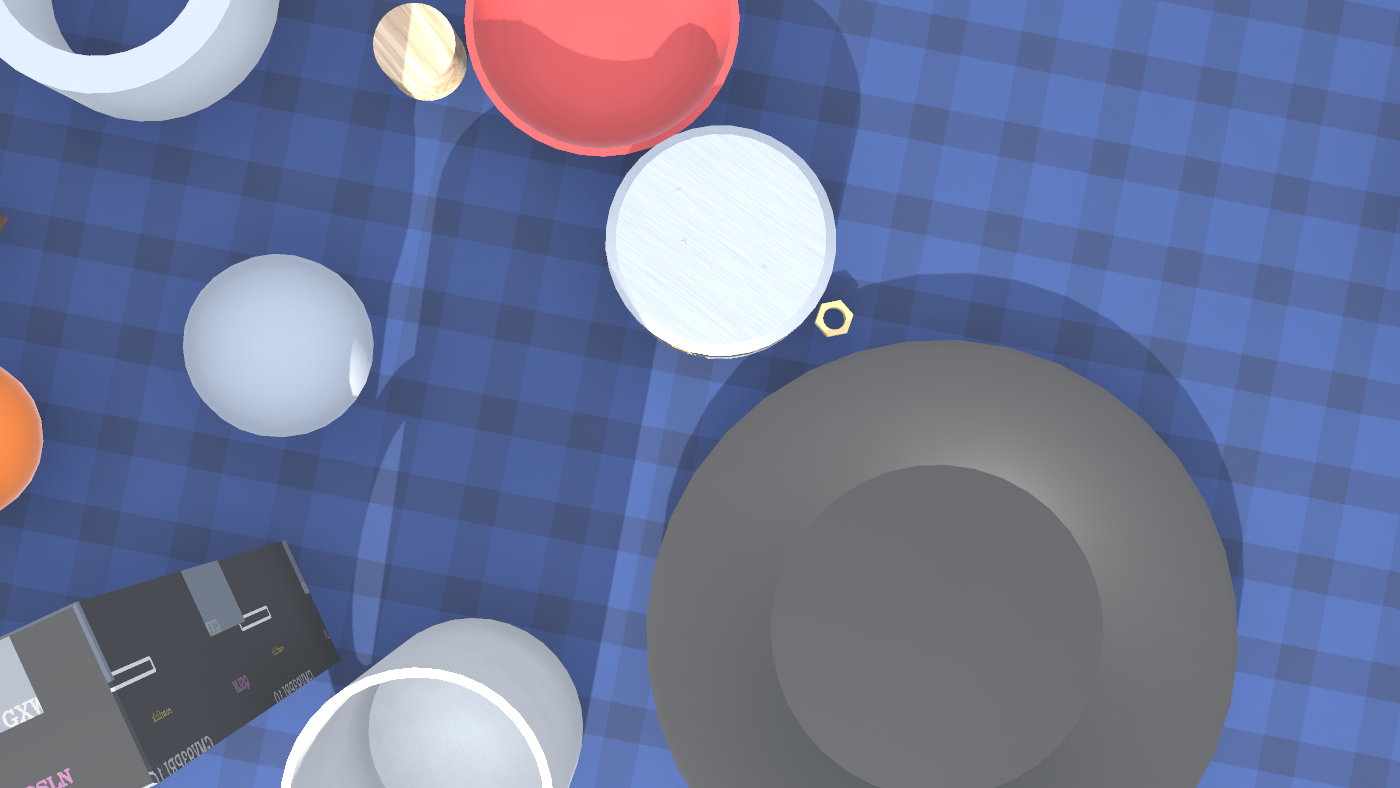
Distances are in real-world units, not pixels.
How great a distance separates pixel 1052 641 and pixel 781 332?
0.16 m

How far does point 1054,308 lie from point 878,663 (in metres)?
0.15

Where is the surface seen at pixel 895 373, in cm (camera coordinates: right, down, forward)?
(7.4, -0.8, 54.1)

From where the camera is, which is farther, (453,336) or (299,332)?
(453,336)

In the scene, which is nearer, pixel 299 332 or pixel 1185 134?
pixel 299 332

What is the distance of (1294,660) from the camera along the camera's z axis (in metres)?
0.55

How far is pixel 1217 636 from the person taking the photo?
53.9 cm

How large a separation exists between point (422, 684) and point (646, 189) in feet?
0.68

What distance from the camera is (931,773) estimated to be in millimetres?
548

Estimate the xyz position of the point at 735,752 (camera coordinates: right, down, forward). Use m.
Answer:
(0.013, 0.136, 0.541)

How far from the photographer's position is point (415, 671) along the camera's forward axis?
44.3 cm

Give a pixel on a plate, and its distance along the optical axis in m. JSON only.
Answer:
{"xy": [941, 587], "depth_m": 0.549}

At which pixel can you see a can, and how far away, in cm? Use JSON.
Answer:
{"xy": [720, 241], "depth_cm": 52.0}

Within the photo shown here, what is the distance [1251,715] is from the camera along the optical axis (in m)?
0.55

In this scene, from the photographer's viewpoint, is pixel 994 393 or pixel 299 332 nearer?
pixel 299 332

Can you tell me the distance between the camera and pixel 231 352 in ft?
1.60

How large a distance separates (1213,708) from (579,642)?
0.24 meters

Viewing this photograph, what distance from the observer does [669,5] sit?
0.55 metres

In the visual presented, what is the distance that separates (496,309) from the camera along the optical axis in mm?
555
